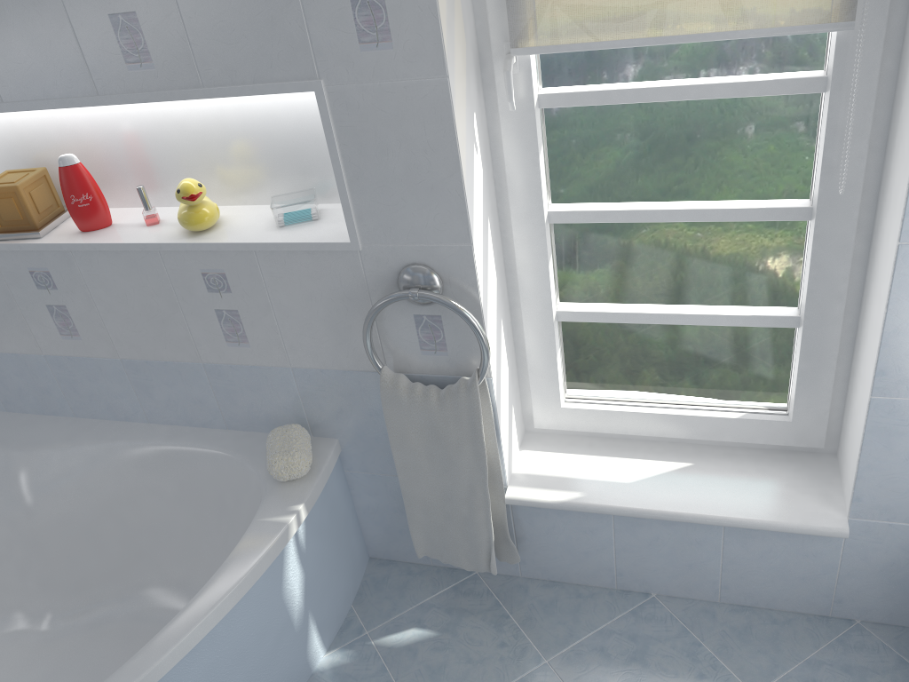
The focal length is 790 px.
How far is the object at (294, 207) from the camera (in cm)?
178.3
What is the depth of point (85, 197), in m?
1.86
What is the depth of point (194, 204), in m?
1.76
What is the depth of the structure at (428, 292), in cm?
171.0
